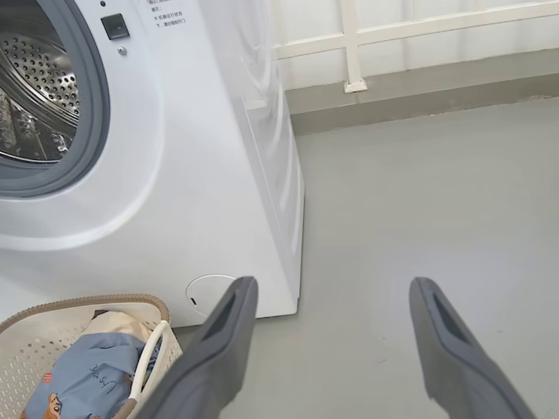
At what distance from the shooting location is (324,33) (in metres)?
1.131

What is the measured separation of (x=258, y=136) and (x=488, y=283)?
1.350 feet

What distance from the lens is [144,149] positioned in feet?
1.534

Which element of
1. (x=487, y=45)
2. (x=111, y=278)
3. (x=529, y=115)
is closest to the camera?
(x=111, y=278)

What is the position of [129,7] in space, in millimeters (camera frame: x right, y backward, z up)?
(-138, -380, 187)

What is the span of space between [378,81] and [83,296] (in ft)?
3.211

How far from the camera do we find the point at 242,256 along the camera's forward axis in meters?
0.530

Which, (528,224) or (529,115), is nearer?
(528,224)

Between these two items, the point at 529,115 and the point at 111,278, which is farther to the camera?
the point at 529,115

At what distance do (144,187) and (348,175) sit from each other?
1.812 ft

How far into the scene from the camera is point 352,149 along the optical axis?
3.387 ft

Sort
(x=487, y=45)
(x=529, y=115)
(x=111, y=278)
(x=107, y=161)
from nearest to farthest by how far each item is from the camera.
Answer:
(x=107, y=161), (x=111, y=278), (x=529, y=115), (x=487, y=45)

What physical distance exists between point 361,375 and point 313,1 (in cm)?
98.4

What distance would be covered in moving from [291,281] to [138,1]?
38.8cm

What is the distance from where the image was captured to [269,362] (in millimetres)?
560

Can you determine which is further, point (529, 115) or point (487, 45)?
point (487, 45)

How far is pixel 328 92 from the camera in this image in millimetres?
1191

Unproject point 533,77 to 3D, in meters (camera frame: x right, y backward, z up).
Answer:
(0.677, -0.992, 0.356)

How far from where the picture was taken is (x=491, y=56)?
45.72 inches

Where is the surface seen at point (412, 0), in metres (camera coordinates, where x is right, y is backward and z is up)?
(0.361, -1.051, 0.571)

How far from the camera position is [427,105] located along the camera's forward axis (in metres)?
1.074

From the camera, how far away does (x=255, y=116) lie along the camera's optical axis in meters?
0.481

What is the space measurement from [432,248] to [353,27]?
70.4 centimetres
